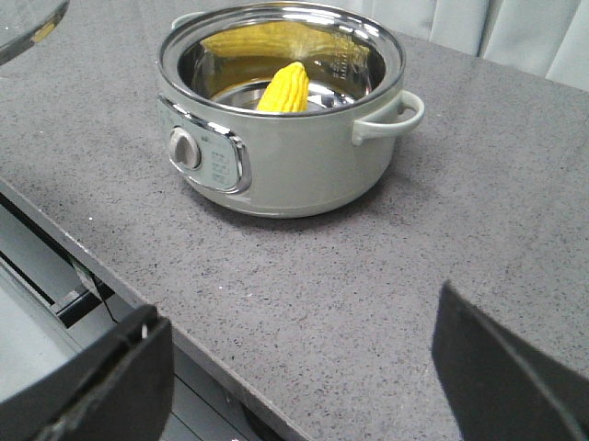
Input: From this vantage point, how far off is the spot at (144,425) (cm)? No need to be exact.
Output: 10
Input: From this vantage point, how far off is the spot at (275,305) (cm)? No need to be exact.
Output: 39
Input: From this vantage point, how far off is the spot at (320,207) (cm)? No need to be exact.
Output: 43
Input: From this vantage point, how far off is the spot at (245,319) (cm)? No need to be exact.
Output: 38
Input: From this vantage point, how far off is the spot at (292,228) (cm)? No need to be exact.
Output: 46
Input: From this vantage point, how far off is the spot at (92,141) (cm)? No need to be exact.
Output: 55
